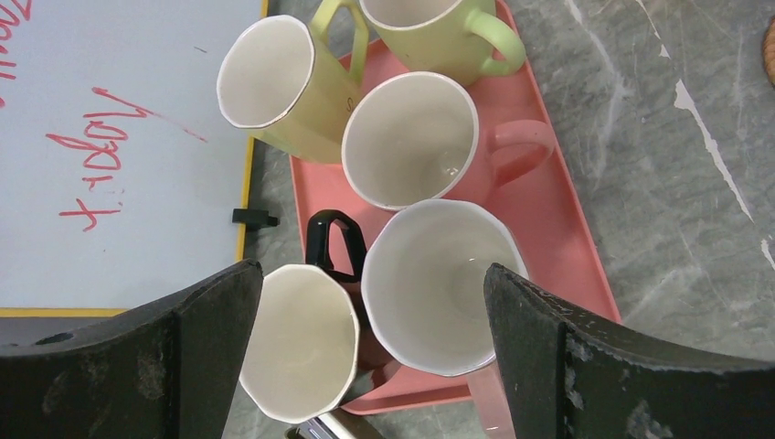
To reach the pink tray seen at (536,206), the hand has to go right.
The pink cup seen at (418,146) is positioned to the gripper's right.
For the fingertips to be even with the pink cup seen at (418,146), the arm must advance 14.4 cm.
Depth-wise, along the approach, the pink tray lies in front of the fingers by 10.7 cm.
